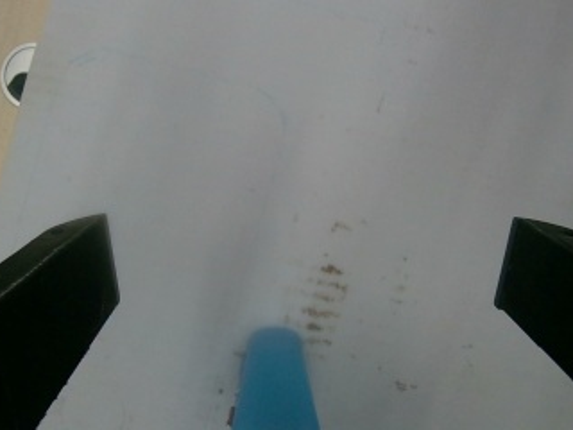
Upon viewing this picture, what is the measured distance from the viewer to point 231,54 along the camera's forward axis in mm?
292

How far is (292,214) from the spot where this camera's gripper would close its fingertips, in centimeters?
18.1

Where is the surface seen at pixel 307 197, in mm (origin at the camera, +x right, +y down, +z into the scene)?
(15, -13, 294)

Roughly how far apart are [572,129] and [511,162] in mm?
52

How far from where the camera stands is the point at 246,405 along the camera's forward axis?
0.192 m

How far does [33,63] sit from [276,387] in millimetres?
291

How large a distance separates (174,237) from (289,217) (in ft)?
0.287

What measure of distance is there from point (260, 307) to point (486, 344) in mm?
172

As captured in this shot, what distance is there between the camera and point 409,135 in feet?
0.973

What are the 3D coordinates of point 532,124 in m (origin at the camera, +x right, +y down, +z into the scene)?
(0.185, -0.068, 0.300)

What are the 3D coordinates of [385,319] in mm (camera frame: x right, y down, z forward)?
(74, 79, 295)

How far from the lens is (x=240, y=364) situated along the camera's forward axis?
291mm

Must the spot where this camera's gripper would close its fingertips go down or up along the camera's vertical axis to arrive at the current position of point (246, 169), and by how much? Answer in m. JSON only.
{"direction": "up", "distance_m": 0.036}

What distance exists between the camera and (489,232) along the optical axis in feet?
0.979

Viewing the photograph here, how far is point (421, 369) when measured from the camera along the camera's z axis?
0.296m

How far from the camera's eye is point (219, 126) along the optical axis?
292 millimetres

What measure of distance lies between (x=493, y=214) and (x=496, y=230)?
12 mm

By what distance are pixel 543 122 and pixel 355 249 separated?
0.171m

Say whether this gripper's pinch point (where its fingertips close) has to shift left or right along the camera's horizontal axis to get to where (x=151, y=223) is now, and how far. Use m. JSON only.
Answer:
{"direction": "left", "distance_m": 0.107}

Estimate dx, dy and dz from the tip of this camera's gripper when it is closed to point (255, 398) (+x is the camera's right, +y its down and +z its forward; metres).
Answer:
(-0.020, 0.091, 0.084)

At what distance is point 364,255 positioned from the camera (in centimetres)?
29.5

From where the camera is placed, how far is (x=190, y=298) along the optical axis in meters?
0.290
